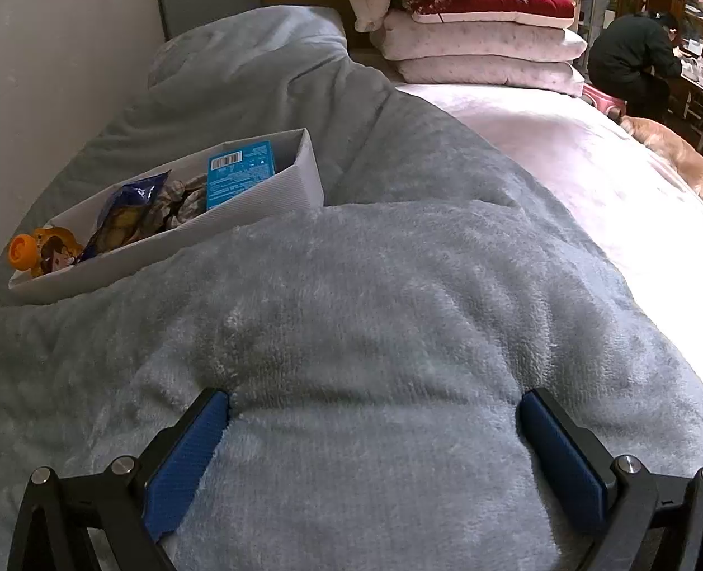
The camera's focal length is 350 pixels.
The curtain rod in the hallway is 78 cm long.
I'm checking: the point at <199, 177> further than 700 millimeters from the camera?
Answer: no
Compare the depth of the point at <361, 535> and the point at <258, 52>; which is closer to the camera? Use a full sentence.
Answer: Between the point at <258, 52> and the point at <361, 535>, the nearer to the camera turns out to be the point at <361, 535>.
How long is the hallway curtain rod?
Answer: 78 cm
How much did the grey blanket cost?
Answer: The photo doesn't show what the blanket cost.
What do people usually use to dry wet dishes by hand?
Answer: A dish towel
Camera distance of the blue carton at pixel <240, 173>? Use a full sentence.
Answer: In this image, the depth of the blue carton at pixel <240, 173> is roughly 265 millimeters.
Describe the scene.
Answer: A plush grey blanket covers much of a bed, with a pale bin of small packaged items resting on it. Folded bedding is stacked at the back, and a person in dark clothes and a tan dog are at the upper right. Two dark gripper fingers with blue pads reach in from the bottom.
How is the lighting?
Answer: Soft, with the pale sheet at right very bright
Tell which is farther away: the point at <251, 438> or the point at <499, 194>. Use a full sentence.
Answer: Of the point at <251, 438> and the point at <499, 194>, the one with the larger depth is the point at <499, 194>.
